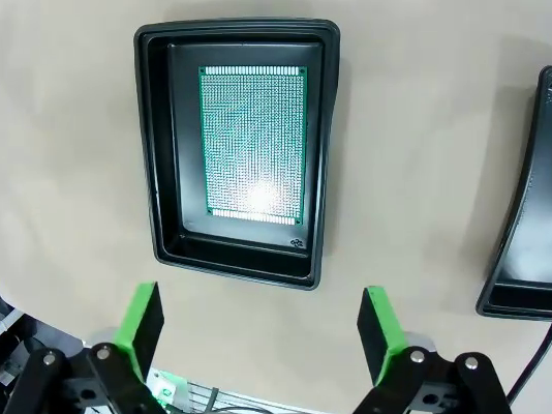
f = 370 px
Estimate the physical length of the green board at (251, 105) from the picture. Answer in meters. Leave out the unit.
0.119

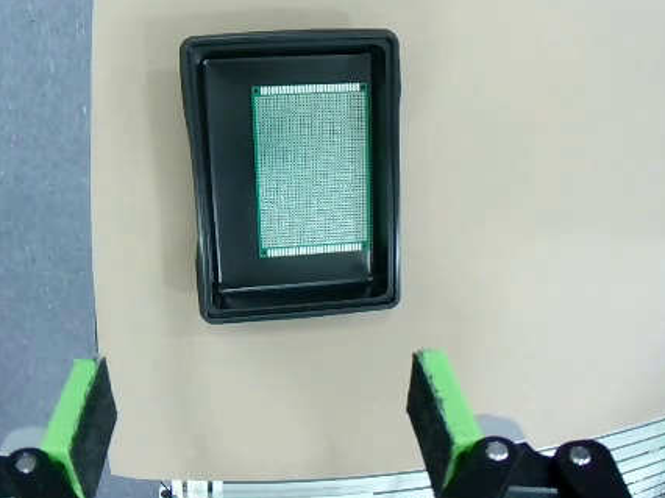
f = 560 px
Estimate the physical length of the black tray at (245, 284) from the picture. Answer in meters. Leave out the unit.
0.189

